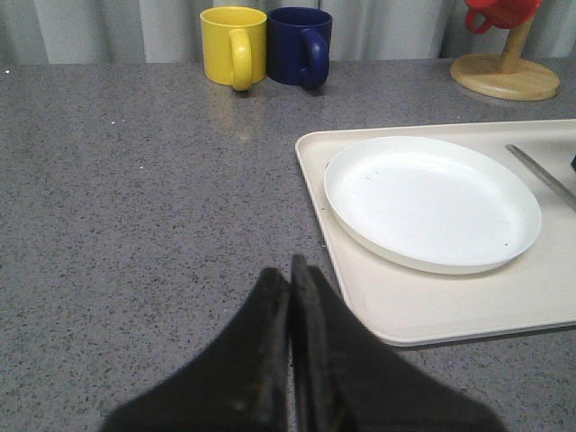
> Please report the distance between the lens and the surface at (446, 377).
10.8 inches
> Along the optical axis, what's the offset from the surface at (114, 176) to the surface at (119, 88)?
6.1 inches
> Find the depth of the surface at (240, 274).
13.1 inches
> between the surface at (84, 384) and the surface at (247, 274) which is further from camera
the surface at (247, 274)
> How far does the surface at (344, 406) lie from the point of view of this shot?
2.4 inches
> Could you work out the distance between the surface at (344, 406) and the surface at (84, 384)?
9.9 inches
